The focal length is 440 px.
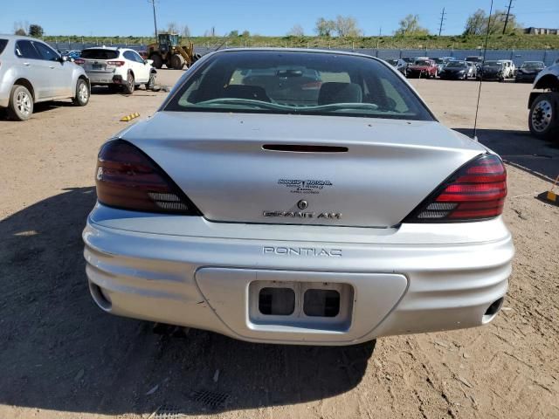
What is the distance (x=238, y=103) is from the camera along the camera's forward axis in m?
2.48

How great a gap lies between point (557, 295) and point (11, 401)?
11.2ft

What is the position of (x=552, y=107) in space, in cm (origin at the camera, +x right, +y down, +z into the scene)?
(547, -204, 879)

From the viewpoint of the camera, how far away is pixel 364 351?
249 cm

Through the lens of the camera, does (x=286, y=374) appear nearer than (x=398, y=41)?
Yes

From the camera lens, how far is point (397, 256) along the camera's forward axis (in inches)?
68.7

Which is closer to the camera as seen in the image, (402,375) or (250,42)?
(402,375)

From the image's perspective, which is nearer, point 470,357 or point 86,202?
point 470,357

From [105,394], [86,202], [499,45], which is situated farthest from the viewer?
[499,45]

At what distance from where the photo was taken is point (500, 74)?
114 ft

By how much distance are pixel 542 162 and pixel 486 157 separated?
6.35m

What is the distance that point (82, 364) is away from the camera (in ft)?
7.59

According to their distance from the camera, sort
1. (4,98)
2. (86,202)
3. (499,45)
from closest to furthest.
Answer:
(86,202), (4,98), (499,45)

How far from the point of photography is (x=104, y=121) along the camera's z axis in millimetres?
9883

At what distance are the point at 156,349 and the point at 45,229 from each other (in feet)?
7.00

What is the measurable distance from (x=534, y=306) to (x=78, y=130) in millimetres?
8464

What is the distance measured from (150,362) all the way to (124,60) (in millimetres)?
14777

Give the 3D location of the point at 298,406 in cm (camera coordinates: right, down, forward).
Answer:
(9, 94, 209)

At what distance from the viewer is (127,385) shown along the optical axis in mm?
2174

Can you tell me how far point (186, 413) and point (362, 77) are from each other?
2.30 m

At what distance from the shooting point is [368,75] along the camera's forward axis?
2951mm

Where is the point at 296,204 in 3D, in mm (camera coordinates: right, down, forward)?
(70, -20, 1799)

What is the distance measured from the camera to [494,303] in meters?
2.00
